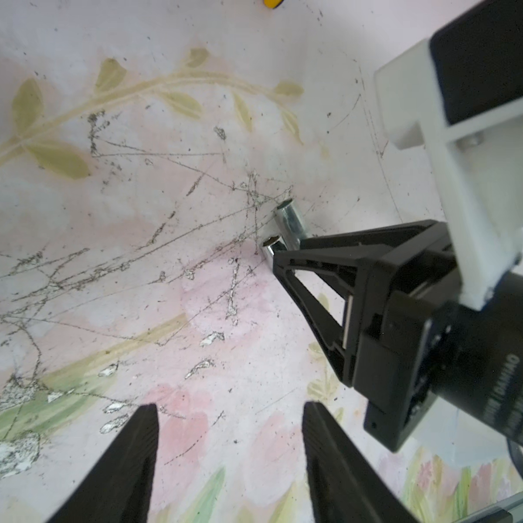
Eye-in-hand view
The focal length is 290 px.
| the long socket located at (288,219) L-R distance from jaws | 1.7 inches to the right |
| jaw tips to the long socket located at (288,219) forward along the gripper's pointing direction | 5.4 inches |
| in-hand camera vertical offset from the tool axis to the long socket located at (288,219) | 0.6 inches up |
